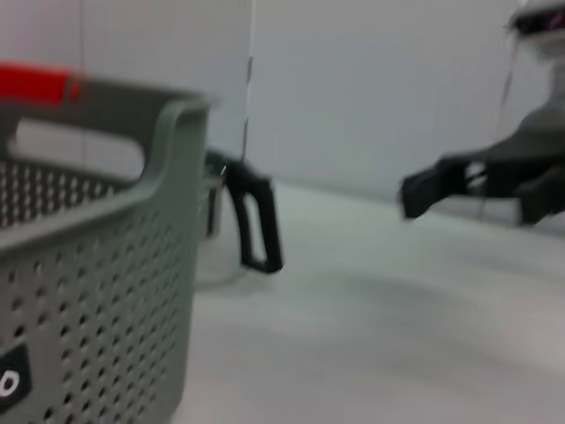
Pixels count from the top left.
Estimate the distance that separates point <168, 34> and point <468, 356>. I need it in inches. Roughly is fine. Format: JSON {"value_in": 22}
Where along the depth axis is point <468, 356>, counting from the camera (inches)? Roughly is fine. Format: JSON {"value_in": 17}
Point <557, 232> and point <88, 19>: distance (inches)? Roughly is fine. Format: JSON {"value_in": 28}
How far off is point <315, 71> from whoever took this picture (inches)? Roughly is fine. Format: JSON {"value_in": 33}
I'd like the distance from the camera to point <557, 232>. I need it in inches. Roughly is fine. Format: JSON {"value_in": 30}
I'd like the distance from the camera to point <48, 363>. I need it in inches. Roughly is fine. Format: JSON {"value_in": 8}
